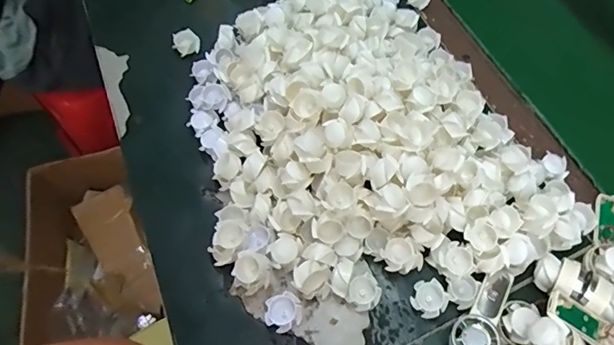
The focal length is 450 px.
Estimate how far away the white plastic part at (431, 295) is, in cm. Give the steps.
Endpoints: (416, 282), (443, 312)
Physical size ≈ 3.6 cm
Size in pixels = sqrt((443 - 416)^2 + (312 - 282)^2) = 40 px
Depth = focal length * physical size / size in pixels = 450 * 3.6 / 40 = 40.5 cm
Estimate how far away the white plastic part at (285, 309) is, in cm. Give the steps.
Endpoints: (285, 290), (285, 332)
Physical size ≈ 3.8 cm
Size in pixels = 332 - 290 = 42 px
Depth = focal length * physical size / size in pixels = 450 * 3.8 / 42 = 40.7 cm
